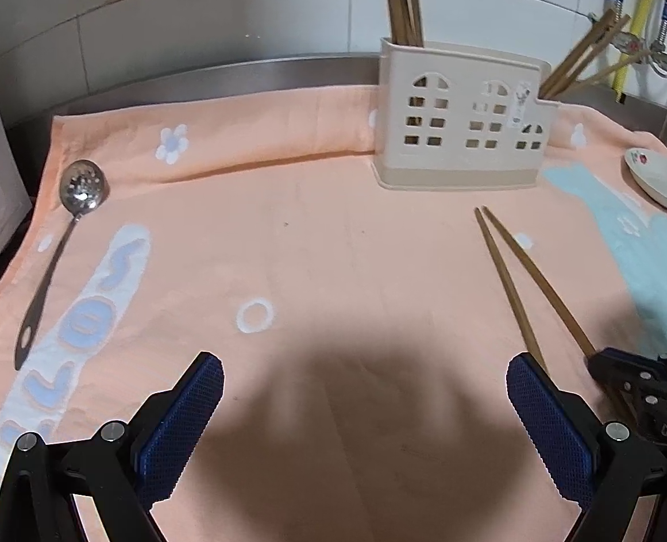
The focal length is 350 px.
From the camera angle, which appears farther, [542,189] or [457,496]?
[542,189]

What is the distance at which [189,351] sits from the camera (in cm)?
20.6

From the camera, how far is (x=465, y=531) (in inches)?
4.96

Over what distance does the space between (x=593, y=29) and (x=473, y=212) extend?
0.702 feet

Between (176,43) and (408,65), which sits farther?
(176,43)

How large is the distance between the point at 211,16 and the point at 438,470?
443mm

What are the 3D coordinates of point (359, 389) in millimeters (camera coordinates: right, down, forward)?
(14, 66, 189)

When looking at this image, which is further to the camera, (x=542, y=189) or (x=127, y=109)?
(x=542, y=189)

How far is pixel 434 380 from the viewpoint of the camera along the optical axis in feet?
0.624

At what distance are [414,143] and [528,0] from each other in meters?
0.286

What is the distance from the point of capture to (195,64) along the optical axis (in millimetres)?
331

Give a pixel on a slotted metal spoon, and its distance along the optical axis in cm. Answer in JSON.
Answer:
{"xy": [82, 188], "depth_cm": 31.9}

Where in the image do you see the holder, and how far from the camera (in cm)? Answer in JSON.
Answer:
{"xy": [459, 120], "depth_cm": 28.9}

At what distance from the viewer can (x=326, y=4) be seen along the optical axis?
307 millimetres

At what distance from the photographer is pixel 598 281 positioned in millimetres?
240

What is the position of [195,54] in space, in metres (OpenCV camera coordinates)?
(-0.161, -0.239, 0.323)

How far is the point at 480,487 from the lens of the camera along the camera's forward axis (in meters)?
0.142

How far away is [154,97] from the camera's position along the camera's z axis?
0.324 meters

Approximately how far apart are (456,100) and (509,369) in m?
0.256
